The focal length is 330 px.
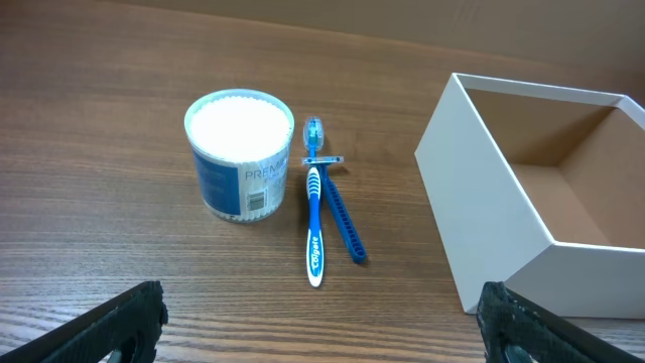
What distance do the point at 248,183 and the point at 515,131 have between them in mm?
289

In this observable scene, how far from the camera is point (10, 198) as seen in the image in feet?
0.859

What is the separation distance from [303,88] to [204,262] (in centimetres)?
27.1

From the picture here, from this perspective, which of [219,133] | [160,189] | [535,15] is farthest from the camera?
[535,15]

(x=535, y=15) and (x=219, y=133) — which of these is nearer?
(x=219, y=133)

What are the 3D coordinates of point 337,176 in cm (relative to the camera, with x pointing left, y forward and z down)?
(-1.3, 33.3, -0.5)

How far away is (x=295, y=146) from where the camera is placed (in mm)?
354

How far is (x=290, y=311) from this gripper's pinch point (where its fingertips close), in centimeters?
15.3

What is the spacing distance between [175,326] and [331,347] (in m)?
0.105

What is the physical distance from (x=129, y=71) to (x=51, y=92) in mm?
85

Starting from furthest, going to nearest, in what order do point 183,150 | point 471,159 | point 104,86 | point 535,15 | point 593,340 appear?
point 535,15, point 104,86, point 183,150, point 471,159, point 593,340

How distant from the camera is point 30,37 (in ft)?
1.380

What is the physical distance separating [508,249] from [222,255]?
20.4 cm

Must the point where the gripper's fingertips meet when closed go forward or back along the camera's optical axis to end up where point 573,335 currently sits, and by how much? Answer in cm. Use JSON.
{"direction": "back", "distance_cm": 3.2}

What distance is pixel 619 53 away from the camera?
2.023ft

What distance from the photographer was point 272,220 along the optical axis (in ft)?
0.936

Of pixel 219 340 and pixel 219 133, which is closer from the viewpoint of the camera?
pixel 219 340

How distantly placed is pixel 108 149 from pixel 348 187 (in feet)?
0.770

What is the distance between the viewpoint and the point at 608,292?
0.223 meters

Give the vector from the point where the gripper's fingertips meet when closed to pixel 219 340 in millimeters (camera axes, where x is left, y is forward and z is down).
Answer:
(68, 119, 70)

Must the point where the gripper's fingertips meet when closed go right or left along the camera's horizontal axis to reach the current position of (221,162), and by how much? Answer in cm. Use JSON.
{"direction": "left", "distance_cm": 6.9}

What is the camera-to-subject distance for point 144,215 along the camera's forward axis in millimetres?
269

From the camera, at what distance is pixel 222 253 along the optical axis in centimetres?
25.6

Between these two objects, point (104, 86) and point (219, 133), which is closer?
point (219, 133)

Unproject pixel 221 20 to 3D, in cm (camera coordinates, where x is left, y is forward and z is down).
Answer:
(17.0, 53.8, -26.7)

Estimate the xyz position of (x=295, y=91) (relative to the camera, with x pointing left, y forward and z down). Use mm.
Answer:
(37, 427, -119)

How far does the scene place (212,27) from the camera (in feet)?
1.694
